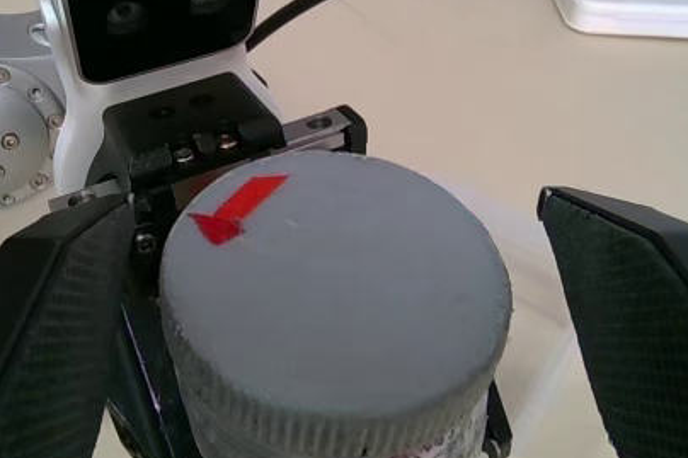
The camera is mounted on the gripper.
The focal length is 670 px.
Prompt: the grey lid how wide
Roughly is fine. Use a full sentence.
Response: The estimated width of the grey lid is 45 mm.

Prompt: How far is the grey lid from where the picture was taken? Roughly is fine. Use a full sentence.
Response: The z-distance from the camera to the grey lid is 85 mm.

